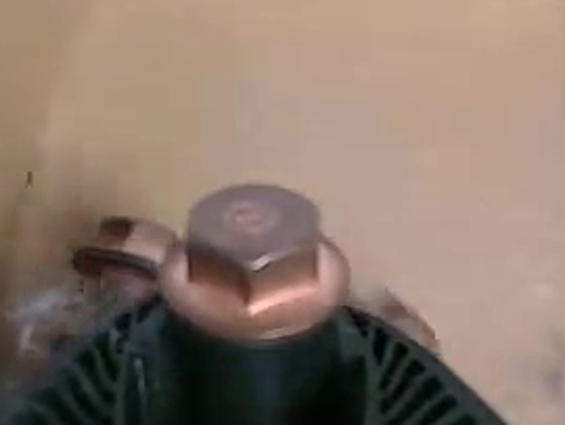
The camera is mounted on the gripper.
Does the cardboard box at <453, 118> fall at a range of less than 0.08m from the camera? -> No.
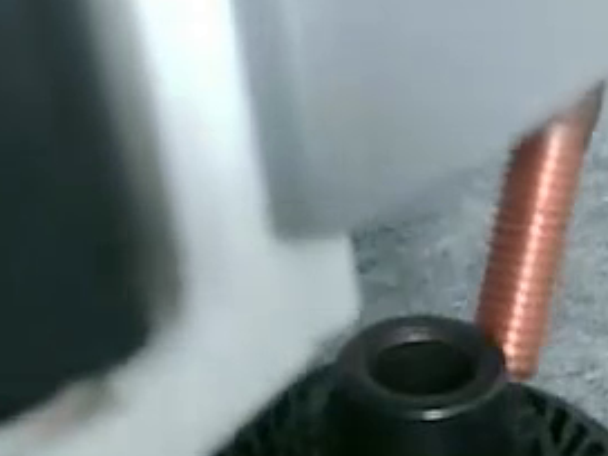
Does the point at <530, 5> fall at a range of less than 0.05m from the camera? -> No.
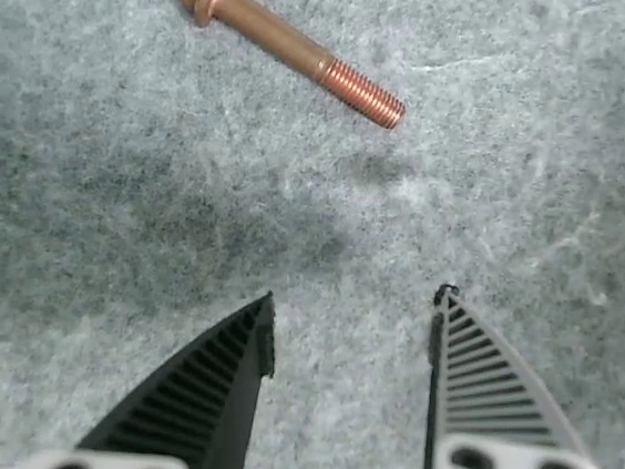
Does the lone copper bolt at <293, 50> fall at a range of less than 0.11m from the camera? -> No.
